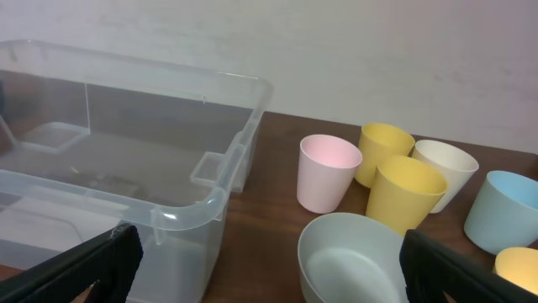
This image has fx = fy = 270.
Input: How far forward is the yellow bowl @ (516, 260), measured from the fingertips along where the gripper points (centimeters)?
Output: The yellow bowl @ (516, 260) is 13.2 cm ahead.
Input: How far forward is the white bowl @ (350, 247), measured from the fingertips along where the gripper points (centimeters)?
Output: The white bowl @ (350, 247) is 16.0 cm ahead.
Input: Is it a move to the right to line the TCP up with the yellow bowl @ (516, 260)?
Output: yes
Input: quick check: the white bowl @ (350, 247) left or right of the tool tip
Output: right
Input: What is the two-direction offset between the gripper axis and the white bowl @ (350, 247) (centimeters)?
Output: Move 9.2 cm right and 15.3 cm down.
